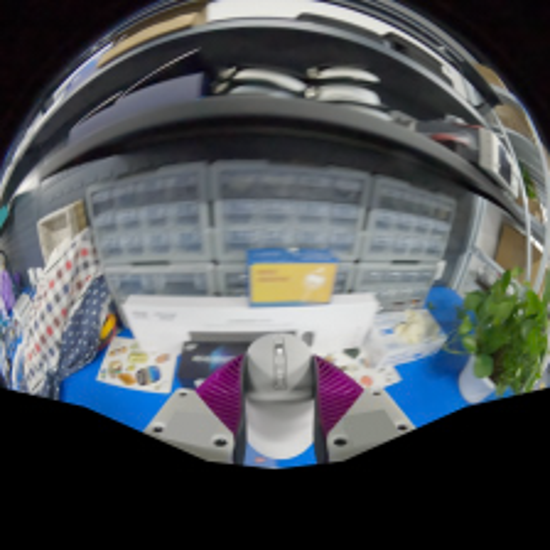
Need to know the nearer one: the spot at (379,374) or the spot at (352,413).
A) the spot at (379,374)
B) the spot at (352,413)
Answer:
B
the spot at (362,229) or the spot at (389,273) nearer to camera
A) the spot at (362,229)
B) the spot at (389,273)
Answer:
A
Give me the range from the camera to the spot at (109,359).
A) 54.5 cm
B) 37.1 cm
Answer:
B
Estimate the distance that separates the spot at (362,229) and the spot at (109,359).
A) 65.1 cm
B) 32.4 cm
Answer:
A
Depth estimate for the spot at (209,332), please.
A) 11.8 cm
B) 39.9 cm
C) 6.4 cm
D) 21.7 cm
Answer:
B
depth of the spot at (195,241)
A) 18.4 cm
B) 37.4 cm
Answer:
B
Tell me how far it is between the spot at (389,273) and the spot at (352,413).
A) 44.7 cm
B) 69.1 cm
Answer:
A
